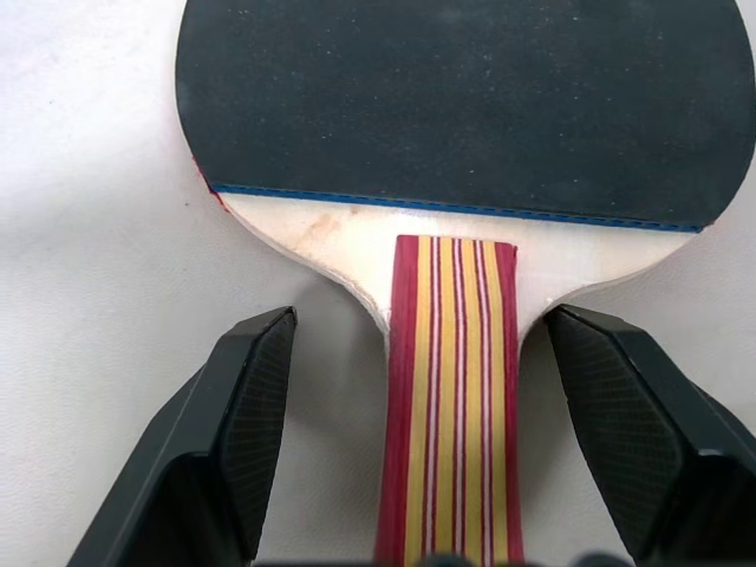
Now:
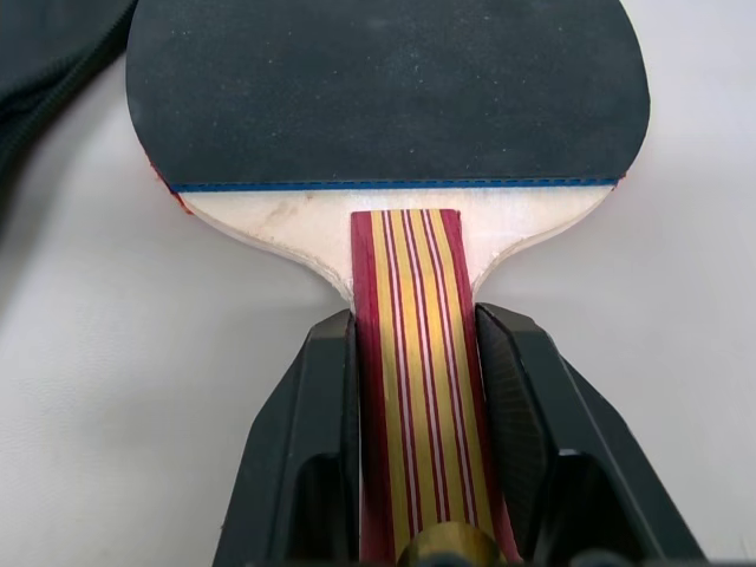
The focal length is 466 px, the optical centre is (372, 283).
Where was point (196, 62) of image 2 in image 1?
moved
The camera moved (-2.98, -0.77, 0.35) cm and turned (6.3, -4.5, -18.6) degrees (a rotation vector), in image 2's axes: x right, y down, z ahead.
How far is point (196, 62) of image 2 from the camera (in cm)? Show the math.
Same point in image 1: it moved, so can't triangulate
Depth by eye ≈ 11.5 cm
